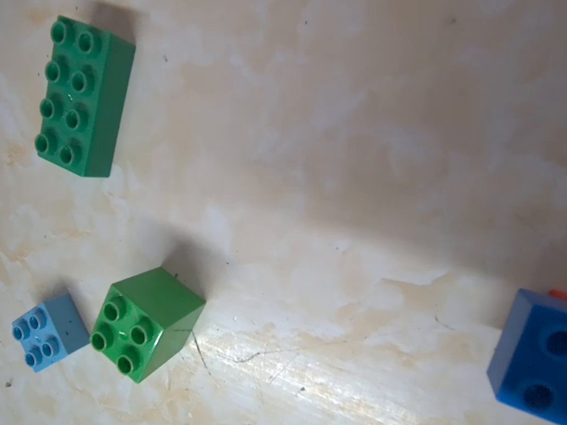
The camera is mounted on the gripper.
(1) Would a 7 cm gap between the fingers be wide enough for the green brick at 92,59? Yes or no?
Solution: Yes
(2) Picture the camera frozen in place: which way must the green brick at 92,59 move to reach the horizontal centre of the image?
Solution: right
